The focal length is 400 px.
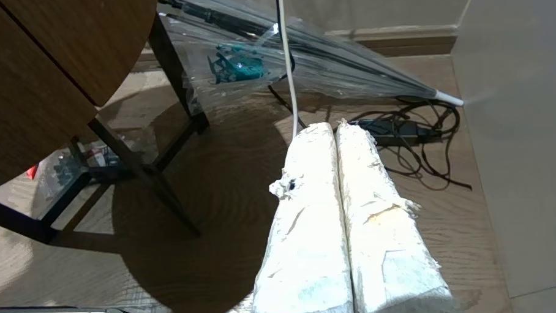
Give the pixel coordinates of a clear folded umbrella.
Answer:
(298, 60)

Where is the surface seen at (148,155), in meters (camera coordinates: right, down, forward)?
(-0.259, -0.002, 0.794)

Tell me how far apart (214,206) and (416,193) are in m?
0.376

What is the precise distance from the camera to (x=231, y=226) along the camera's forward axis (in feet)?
2.365

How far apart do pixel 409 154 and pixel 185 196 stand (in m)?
0.435

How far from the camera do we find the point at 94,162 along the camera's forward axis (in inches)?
30.39

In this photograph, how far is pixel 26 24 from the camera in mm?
247

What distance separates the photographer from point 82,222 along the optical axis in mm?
753

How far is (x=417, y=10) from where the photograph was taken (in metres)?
0.737

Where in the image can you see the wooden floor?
(212, 231)

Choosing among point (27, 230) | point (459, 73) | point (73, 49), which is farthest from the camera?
point (459, 73)

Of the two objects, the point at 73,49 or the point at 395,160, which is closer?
the point at 73,49

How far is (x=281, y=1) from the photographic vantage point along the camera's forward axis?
620 millimetres

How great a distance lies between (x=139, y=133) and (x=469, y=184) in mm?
653

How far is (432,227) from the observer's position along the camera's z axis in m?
0.683

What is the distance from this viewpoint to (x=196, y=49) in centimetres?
71.1

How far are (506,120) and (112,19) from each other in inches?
22.26

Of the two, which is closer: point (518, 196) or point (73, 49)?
point (73, 49)

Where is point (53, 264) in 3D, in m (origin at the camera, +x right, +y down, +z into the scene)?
(-0.409, 0.197, 0.726)
